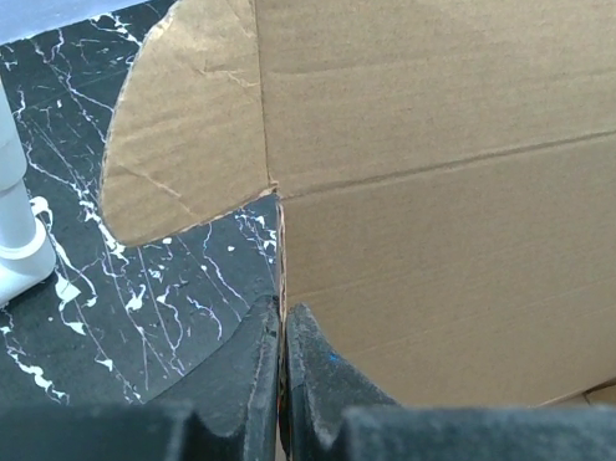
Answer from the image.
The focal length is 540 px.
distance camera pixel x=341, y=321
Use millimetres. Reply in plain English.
From where the picture was taken, pixel x=341, y=321 is about 191 millimetres away.
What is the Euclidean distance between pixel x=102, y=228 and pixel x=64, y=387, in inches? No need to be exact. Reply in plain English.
distance from pixel x=102, y=228 to pixel x=64, y=387 is roughly 5 inches
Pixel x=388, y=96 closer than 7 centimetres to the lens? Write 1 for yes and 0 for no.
0
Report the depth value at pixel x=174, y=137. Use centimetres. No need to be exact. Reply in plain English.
In camera coordinates, pixel x=174, y=137 has a depth of 12 centimetres.
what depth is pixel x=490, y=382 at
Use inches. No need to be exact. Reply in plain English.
Pixel x=490, y=382 lies at roughly 11 inches from the camera.
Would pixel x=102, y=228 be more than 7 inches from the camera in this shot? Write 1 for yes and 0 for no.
1
